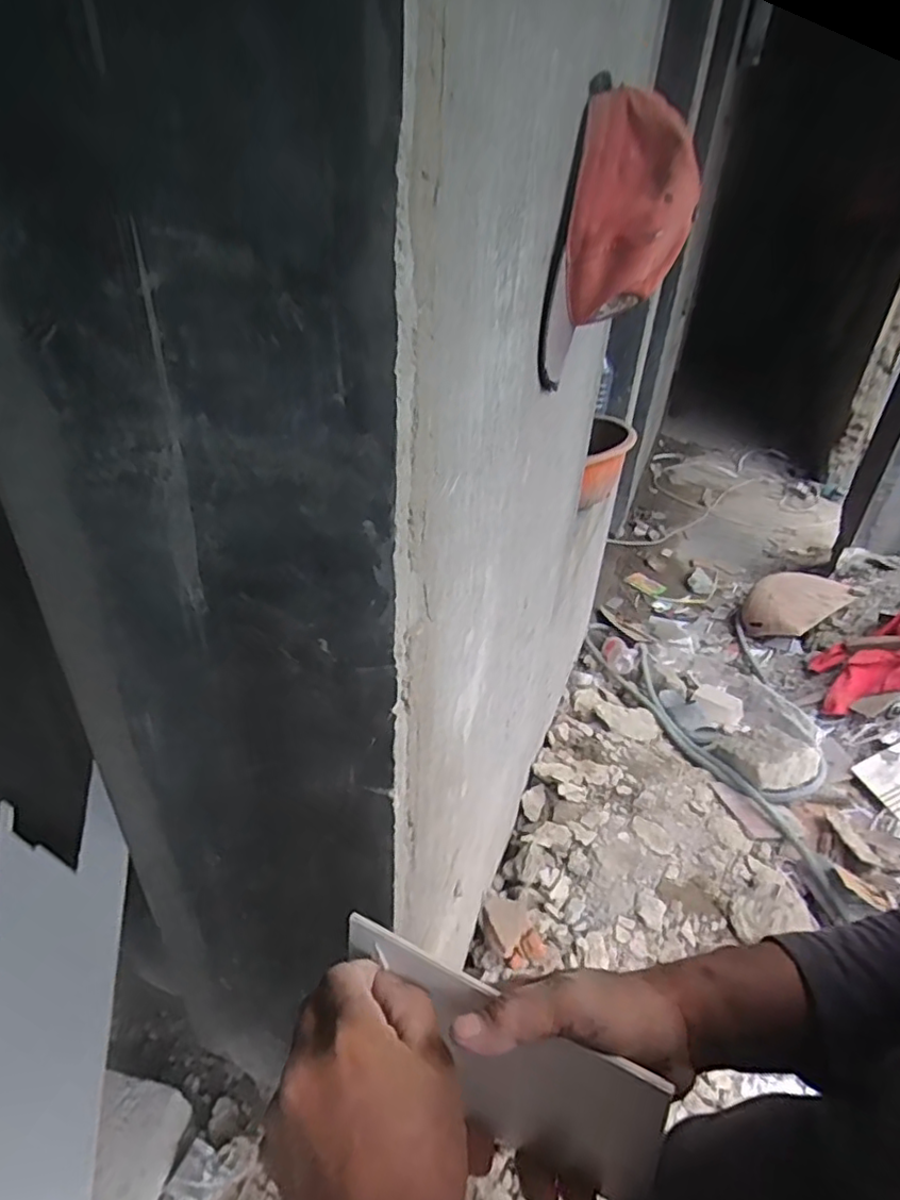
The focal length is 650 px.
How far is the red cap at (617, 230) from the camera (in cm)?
65.5
